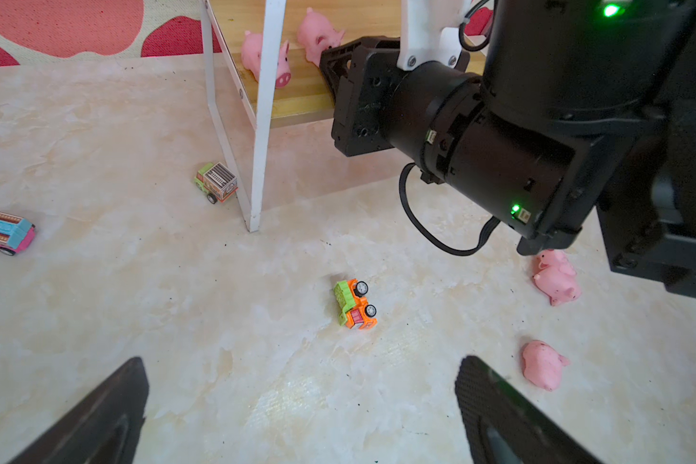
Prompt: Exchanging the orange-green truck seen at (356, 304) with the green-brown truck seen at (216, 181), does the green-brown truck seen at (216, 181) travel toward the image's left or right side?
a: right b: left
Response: a

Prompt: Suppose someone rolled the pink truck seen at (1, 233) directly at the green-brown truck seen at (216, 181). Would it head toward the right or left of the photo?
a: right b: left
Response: a

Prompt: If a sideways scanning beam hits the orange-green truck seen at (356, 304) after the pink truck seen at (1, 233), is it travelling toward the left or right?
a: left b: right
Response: b

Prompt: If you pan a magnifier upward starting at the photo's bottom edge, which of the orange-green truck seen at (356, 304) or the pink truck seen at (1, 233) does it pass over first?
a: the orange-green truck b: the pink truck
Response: a

